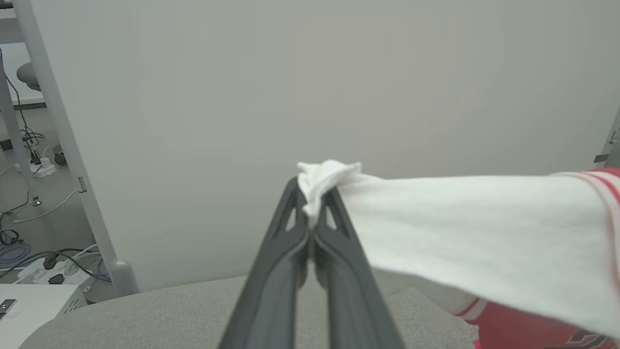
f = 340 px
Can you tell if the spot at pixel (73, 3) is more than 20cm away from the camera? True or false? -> True
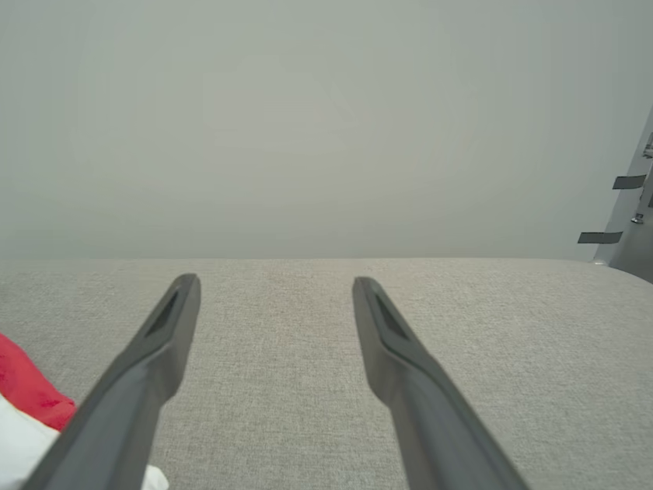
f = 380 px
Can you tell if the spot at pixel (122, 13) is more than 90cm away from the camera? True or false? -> False
